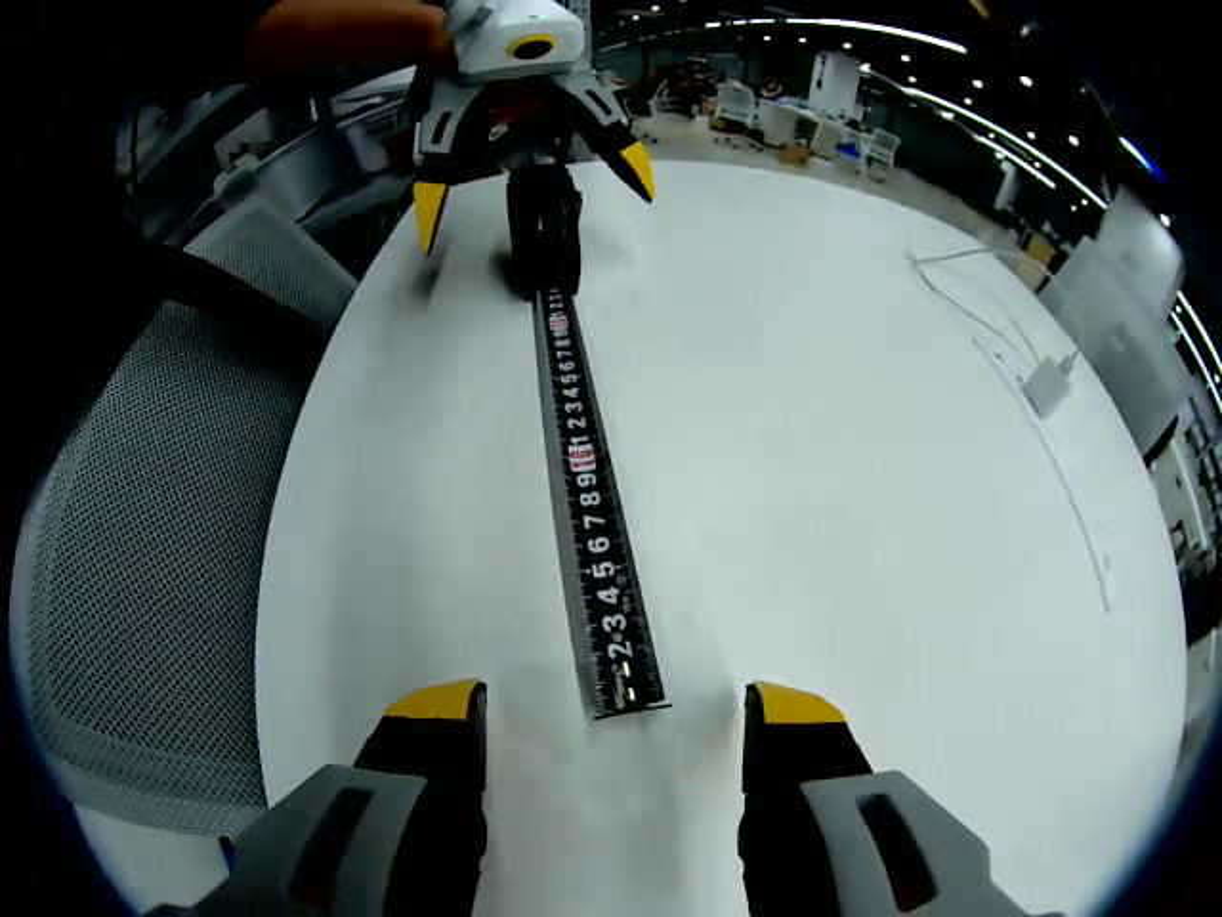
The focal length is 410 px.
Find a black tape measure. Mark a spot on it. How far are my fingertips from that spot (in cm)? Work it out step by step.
Where the fingertips would meet: pixel (628, 670), depth ≈ 12.5 cm
Black tape measure: pixel (613, 644), depth ≈ 13.4 cm
Ahead = object depth − fingertip depth = 13.4 − 12.5 = 0.9 cm
Right of the fingertips ≈ -0.5 cm
Down from the fingertips ≈ -0.6 cm
Straight-line distance = √(ahead² + right² + down²) = √(0.9² + (-0.5)² + (-0.6)²) = 1.2 cm
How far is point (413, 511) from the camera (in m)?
0.17
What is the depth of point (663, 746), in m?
0.12
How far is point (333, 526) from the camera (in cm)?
16.6
